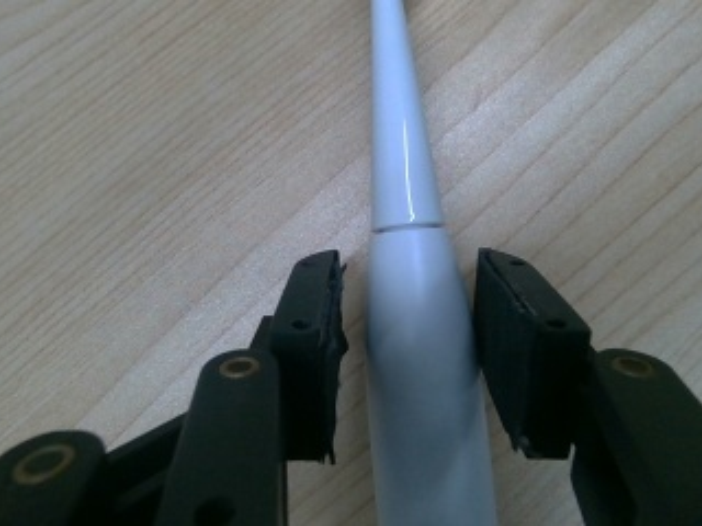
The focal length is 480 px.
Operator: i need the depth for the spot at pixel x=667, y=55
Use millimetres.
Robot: 109
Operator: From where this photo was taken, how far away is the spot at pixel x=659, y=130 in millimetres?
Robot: 109
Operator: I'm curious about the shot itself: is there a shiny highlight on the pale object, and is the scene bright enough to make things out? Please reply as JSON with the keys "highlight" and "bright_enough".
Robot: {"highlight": true, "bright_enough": true}
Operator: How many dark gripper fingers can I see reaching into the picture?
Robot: There are two dark gripper fingers.
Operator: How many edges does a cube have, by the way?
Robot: A cube has twelve edges.
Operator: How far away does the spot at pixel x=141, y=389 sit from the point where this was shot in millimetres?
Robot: 123
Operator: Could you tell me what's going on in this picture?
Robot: Two black gripper fingers sit on either side of a smooth, pale, tapered object lying on a light wood-grain surface.
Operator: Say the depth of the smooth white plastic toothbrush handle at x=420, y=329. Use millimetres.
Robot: 85
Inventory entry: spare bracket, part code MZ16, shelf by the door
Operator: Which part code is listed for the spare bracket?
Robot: The spare bracket's part code is MZ16.
